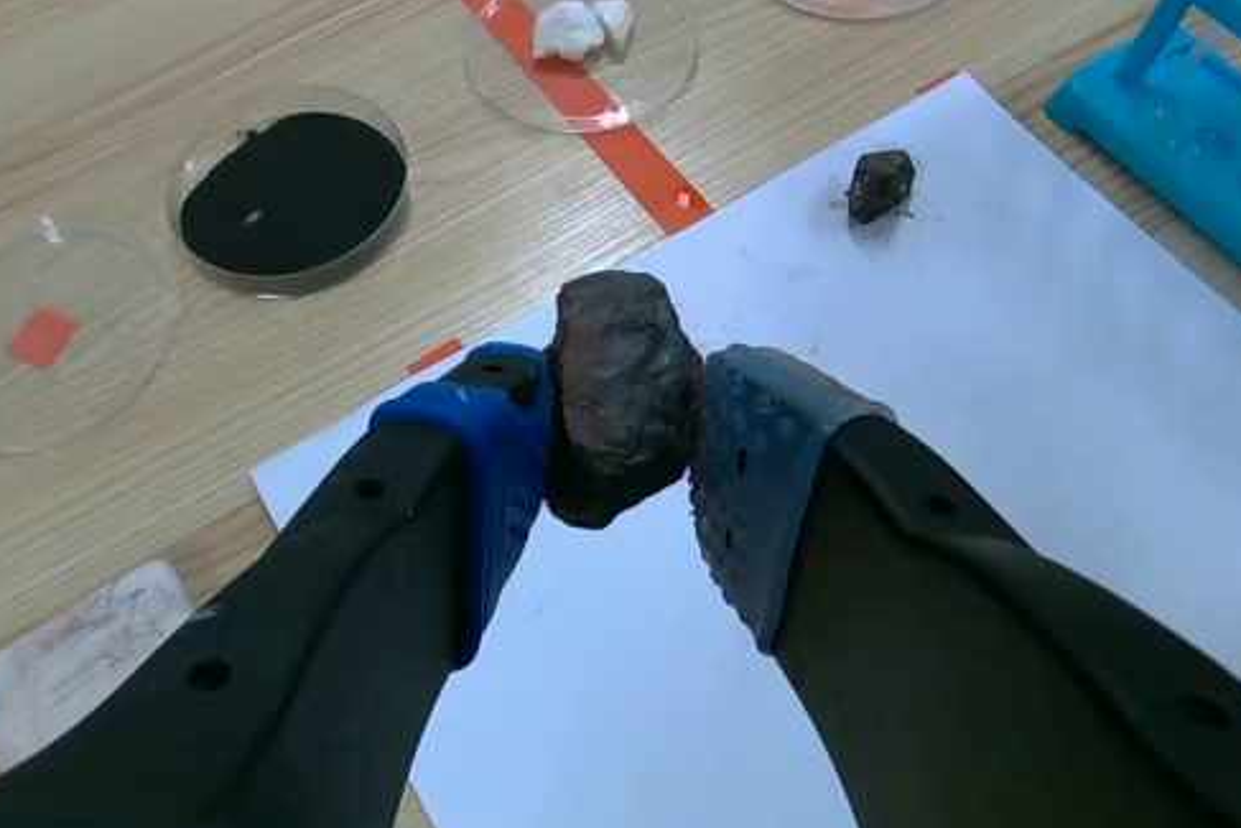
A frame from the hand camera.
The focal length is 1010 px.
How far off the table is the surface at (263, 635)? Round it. about 8 inches
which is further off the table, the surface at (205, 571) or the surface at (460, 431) the surface at (460, 431)
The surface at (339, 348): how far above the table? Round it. about 0 inches
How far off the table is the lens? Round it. about 11 inches
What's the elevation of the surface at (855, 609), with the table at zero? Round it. about 7 inches
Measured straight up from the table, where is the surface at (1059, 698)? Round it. about 8 inches
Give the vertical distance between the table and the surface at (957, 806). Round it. about 7 inches
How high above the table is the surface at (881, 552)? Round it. about 7 inches
